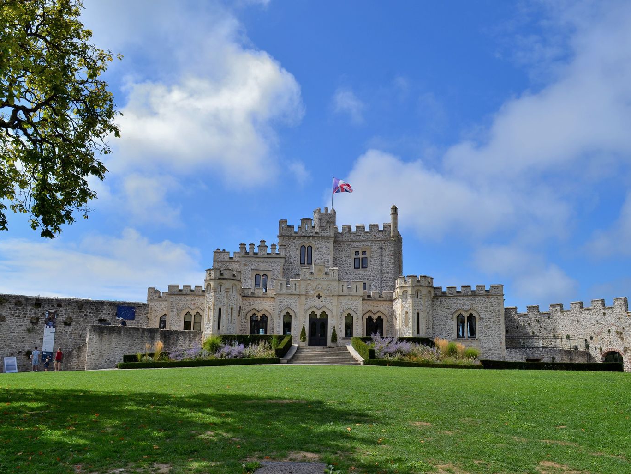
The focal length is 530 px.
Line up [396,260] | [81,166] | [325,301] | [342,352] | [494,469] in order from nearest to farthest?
[494,469] → [81,166] → [342,352] → [325,301] → [396,260]

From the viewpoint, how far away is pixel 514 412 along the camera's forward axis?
12365 millimetres

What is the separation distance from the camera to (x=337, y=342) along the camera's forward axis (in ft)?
138

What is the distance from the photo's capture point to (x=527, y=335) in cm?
4276

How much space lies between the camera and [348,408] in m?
12.5

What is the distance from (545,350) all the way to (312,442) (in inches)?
1317

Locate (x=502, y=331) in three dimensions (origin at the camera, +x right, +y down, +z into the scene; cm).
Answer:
(1435, 729, 4055)

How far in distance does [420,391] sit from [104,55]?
47.5 ft

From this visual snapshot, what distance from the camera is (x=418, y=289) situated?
136 feet

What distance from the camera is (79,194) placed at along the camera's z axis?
52.8ft

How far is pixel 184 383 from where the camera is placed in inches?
685

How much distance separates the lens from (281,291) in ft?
141

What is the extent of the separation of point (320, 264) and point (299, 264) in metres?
8.31

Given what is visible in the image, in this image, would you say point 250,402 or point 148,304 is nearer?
point 250,402

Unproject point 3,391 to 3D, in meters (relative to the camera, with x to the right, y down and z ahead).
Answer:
(-8.89, 4.40, 15.24)

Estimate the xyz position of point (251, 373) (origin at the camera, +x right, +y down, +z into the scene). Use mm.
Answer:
(-2526, 5398, 21022)

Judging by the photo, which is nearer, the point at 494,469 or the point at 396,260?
the point at 494,469

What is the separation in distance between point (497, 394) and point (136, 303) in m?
32.5

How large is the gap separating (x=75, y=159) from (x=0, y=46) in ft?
12.6

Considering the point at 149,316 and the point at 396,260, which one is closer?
the point at 149,316

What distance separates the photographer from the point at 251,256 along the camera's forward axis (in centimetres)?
5112

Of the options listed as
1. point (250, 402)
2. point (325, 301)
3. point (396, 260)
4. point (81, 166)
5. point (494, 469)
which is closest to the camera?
point (494, 469)

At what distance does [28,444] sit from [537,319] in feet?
132
